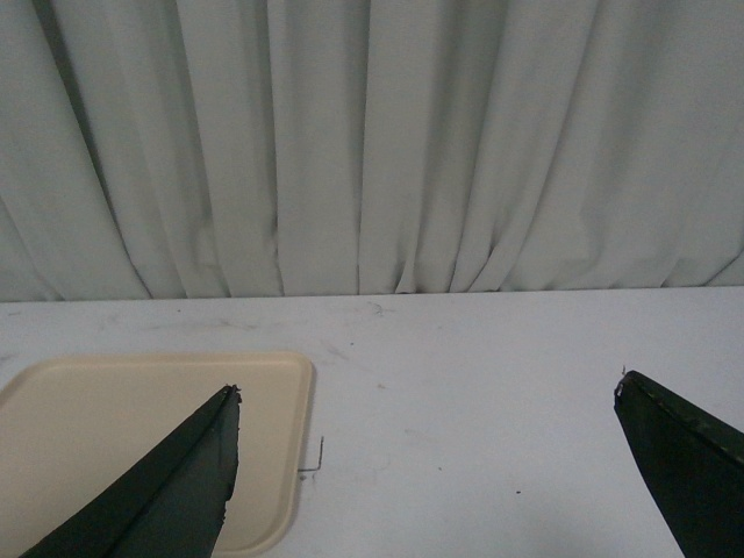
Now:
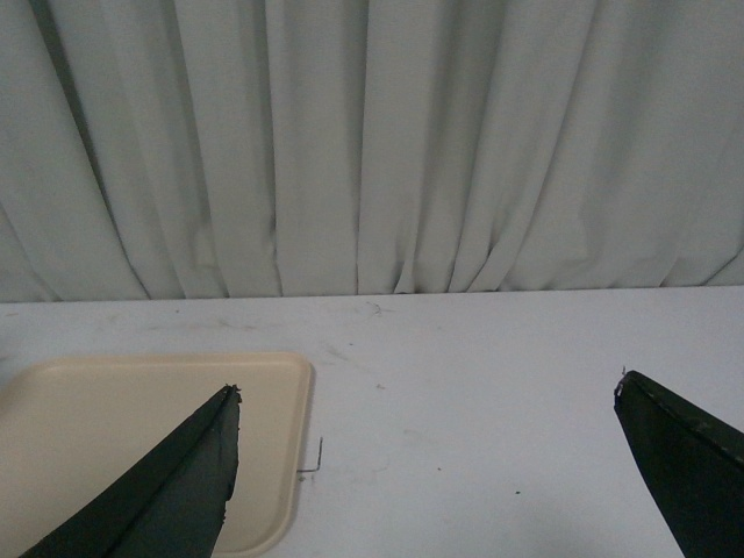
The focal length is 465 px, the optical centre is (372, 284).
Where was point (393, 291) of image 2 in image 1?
[394, 291]
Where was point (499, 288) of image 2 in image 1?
[500, 289]
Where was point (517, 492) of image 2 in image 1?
[518, 492]
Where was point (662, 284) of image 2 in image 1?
[663, 284]
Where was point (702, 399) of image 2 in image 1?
[703, 399]
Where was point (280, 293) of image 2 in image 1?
[282, 293]
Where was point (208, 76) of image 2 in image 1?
[210, 76]
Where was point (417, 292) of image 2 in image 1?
[419, 292]
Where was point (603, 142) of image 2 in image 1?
[605, 142]
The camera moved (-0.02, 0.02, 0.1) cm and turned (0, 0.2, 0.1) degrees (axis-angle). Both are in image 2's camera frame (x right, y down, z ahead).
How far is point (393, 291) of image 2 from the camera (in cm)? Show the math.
In image 1: (394, 291)
Lens distortion: small
Corrected for the turn = (394, 291) rotated by (0, -0.2, -0.1) degrees = (392, 291)
Shift in x = 392 - 393 = -1 px, too small to triangulate
Depth by eye ≈ 61.6 cm
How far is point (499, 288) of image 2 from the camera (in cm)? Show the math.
In image 1: (500, 289)
Lens distortion: small
Corrected for the turn = (500, 289) rotated by (0, -0.2, -0.1) degrees = (498, 289)
Shift in x = 498 - 499 = -1 px, too small to triangulate
Depth by eye ≈ 62.8 cm
